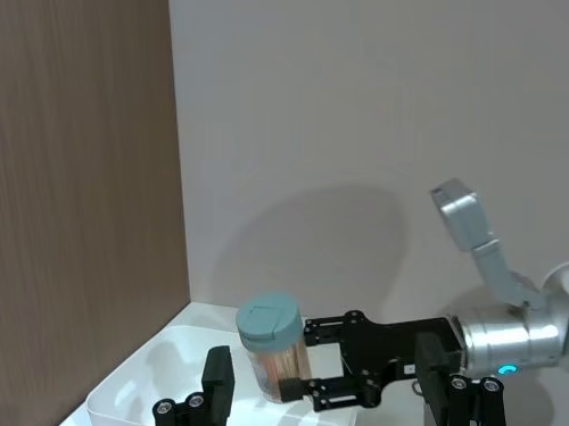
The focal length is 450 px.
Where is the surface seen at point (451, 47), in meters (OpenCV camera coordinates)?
(0.265, -0.264, 0.694)

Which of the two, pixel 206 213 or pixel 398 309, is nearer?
pixel 398 309

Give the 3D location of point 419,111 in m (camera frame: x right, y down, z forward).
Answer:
(0.226, -0.169, 0.737)

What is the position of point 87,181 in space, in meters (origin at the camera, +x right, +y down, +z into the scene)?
(-0.283, -0.046, 0.654)

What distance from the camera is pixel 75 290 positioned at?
2.123ft

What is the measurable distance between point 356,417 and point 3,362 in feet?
1.549

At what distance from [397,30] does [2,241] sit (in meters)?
0.631

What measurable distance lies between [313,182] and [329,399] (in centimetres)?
52.2

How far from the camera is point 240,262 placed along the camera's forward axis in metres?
0.921

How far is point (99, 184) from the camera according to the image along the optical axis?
2.234 feet

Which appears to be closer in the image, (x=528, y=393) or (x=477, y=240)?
(x=477, y=240)

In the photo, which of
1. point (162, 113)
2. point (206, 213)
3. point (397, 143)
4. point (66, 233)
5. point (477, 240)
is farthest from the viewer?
point (206, 213)

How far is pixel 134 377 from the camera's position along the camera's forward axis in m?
0.598

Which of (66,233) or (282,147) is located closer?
(66,233)

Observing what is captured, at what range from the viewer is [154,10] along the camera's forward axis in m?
0.768

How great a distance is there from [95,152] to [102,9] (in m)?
0.208

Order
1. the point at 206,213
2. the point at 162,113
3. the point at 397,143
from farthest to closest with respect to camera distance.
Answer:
the point at 206,213, the point at 162,113, the point at 397,143

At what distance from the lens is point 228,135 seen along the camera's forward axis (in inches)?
33.36

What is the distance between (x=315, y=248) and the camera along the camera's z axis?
0.863 m

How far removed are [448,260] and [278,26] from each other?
509 mm

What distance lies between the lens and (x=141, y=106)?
2.502 feet

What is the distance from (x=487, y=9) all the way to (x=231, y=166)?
511 mm

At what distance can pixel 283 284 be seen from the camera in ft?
2.971
